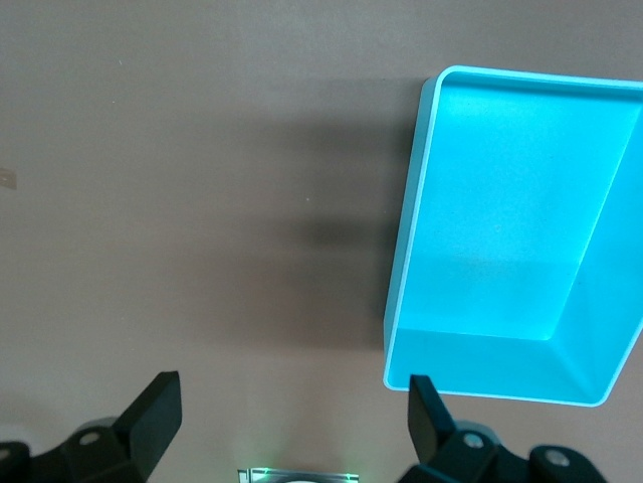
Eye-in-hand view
Please report the distance between the lens and the point at (x=389, y=453). No need to be exact.
around 60 cm

Checking: how far is the point at (x=387, y=140) from my camera right now? No need to be exact.
around 41 cm

Judge whether the point at (x=175, y=365) lies more than 30 cm away from the camera.
yes

Tell me if the point at (x=16, y=176) is nearer to the camera than 80 cm.
yes

